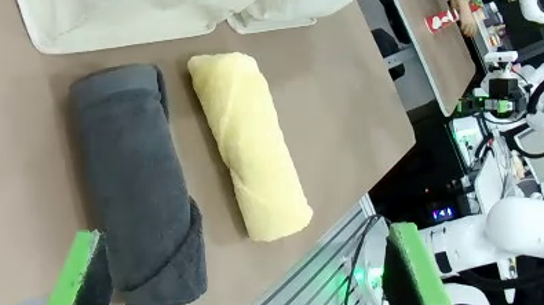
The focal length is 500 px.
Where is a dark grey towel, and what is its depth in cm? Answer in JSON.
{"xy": [145, 210], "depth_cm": 38.5}
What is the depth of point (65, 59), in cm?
45.7
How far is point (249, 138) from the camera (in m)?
0.540
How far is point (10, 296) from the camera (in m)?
0.331
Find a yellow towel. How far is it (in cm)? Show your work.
Pixel: (230, 84)
Edges: (219, 56), (286, 235)
Span in pixels = √((286 - 219)² + (235 - 56)²) = 191 px
Physical span ≈ 21.1 cm
Depth = focal length × physical span / span in pixels = 500 × 21.1 / 191 = 55.2 cm
